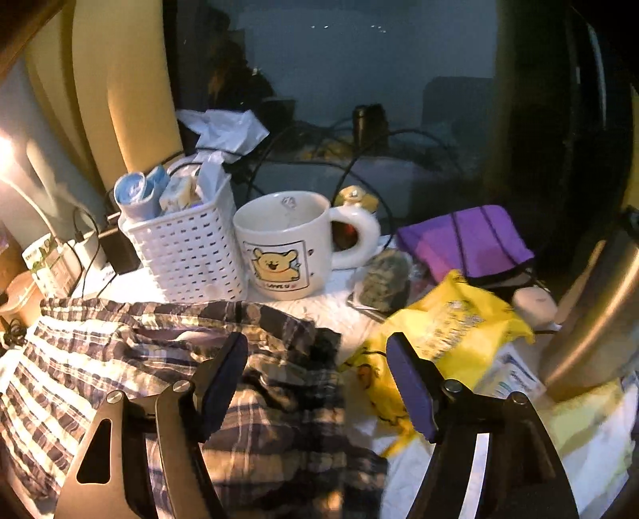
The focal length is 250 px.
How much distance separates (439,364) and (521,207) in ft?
1.23

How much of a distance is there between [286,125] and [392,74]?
0.564ft

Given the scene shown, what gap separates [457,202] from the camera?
33.3 centimetres

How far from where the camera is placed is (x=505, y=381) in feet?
0.42

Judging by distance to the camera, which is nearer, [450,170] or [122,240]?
[122,240]

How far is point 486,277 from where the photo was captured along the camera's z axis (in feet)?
0.71

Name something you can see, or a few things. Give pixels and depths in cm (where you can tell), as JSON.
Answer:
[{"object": "purple pouch", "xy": [467, 239], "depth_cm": 25.6}, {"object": "bear mug", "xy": [291, 243], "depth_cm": 20.9}, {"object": "steel flask", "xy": [595, 311]}, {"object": "pants", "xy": [159, 359]}, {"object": "yellow bag", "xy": [443, 331], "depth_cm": 13.4}, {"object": "white basket", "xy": [187, 248], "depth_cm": 19.1}]

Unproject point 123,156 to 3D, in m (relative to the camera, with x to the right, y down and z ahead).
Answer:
(-0.220, -0.129, 0.189)

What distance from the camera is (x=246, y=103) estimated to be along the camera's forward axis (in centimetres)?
23.8

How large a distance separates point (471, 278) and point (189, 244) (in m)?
0.27

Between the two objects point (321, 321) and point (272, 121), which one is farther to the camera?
point (272, 121)

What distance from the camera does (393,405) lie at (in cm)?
12.6

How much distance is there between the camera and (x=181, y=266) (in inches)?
7.86

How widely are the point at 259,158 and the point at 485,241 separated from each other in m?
0.30

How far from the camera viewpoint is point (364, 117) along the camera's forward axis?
0.933 ft

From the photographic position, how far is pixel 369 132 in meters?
0.29

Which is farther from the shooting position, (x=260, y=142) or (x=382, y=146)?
(x=382, y=146)

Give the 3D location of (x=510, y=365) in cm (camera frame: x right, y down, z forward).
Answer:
(16.3, 8.1, 14.6)
